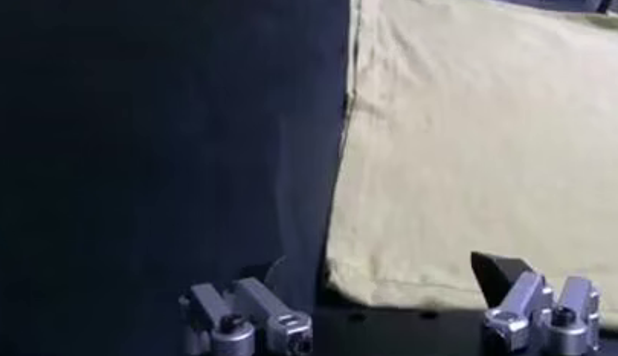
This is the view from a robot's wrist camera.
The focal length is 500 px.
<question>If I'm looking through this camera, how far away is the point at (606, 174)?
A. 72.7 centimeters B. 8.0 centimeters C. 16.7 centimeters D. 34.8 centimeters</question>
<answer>D</answer>
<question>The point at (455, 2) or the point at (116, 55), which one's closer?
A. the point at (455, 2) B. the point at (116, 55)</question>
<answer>B</answer>
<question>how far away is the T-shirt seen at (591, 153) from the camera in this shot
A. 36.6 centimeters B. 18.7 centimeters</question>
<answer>A</answer>
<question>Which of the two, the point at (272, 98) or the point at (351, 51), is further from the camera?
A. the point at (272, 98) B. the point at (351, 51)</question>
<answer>B</answer>
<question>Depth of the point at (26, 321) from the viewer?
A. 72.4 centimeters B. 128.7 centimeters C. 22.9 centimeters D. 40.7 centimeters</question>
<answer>C</answer>
